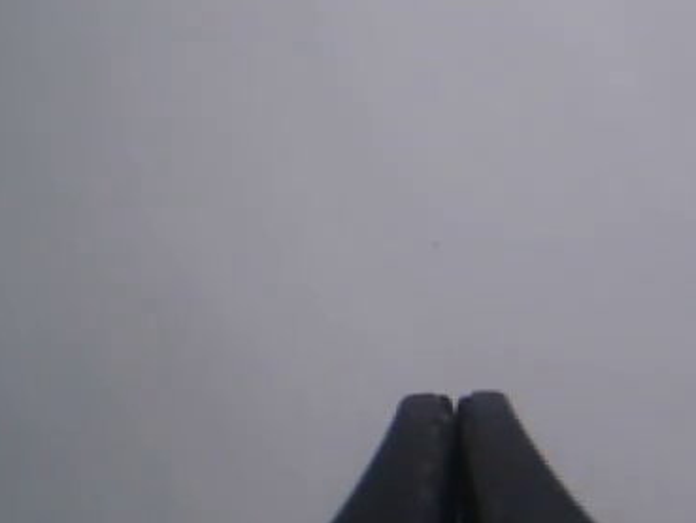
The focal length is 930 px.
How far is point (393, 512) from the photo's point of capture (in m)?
0.088

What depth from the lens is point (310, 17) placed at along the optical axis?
0.345 meters

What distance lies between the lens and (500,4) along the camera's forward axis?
0.324 metres

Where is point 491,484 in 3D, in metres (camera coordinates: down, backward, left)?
(0.022, -0.092, -0.014)

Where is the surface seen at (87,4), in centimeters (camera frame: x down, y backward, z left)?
(-10.1, -37.1, 10.1)

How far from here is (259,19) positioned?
35.1 cm

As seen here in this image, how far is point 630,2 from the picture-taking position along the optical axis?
311 mm

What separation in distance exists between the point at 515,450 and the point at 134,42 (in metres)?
0.304

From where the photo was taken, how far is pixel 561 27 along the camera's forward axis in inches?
12.54

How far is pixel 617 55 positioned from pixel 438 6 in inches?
2.64

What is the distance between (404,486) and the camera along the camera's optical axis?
93 mm

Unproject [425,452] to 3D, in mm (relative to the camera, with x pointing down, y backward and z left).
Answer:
(20, -99, -8)

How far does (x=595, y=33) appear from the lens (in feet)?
1.033

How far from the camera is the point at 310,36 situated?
1.134 ft
